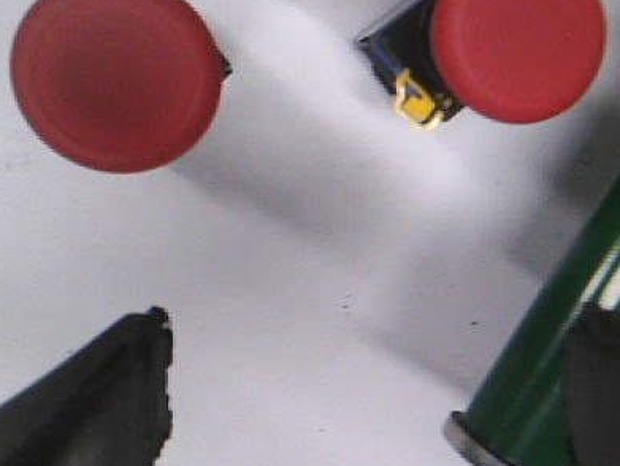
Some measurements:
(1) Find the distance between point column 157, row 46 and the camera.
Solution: 151 mm or so.
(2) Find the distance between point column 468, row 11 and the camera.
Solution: 156 mm or so.
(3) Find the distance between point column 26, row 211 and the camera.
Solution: 229 mm or so.
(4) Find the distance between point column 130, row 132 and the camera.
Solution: 153 mm or so.
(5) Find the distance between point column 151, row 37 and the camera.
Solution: 151 mm or so.
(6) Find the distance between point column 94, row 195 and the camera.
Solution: 230 mm or so.
